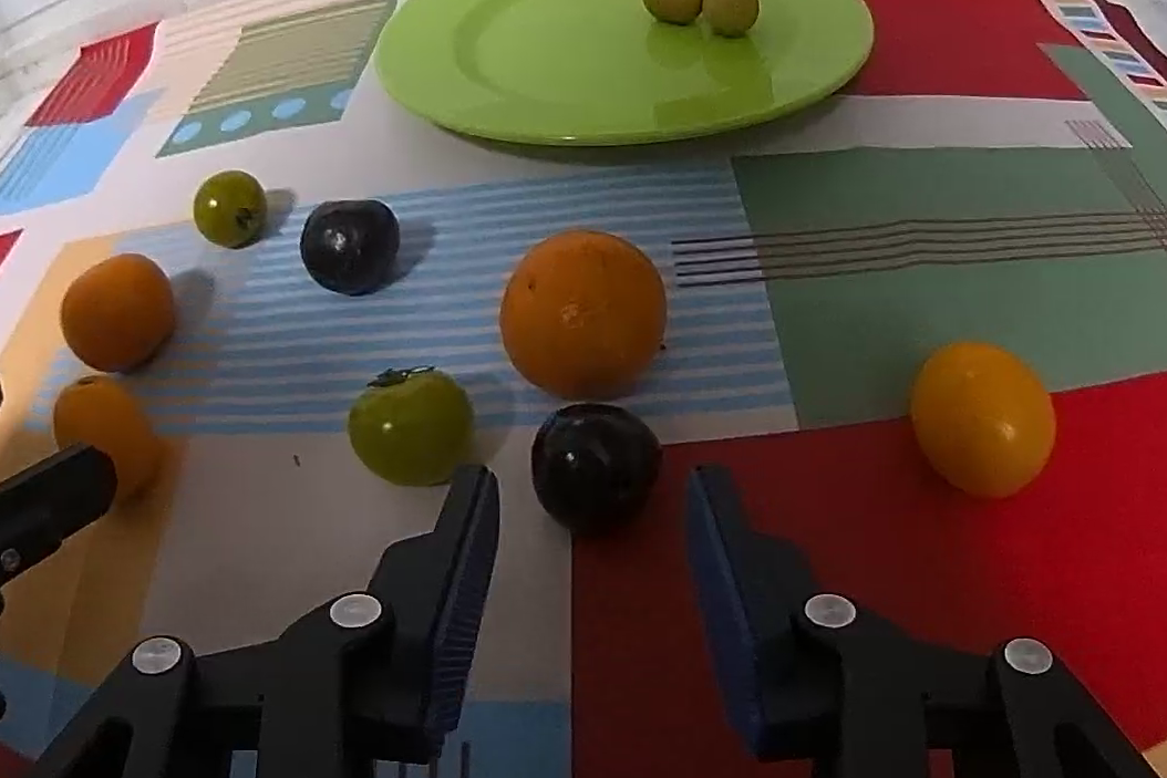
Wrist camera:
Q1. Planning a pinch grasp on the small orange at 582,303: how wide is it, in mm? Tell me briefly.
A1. The small orange at 582,303: about 38 mm.

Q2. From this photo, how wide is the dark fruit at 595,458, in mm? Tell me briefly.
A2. Looks like 26 mm.

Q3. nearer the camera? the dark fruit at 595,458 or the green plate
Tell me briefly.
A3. The dark fruit sits closer.

